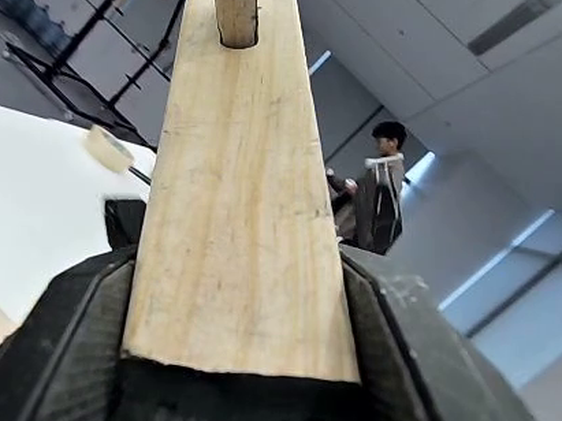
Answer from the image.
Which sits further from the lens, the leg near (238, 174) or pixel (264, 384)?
The leg near (238, 174) is further away.
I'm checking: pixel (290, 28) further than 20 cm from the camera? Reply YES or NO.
NO
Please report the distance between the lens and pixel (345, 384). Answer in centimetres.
Close to 7.0 cm.
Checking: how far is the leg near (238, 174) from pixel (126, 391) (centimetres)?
About 5.2 cm.
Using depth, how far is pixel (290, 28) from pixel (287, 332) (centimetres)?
Around 9.6 cm, point to point.
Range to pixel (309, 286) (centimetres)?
It's roughly 8.0 cm from the lens.
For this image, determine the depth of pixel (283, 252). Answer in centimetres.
Around 8.5 cm.
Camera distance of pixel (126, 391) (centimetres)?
6.6 cm, roughly.
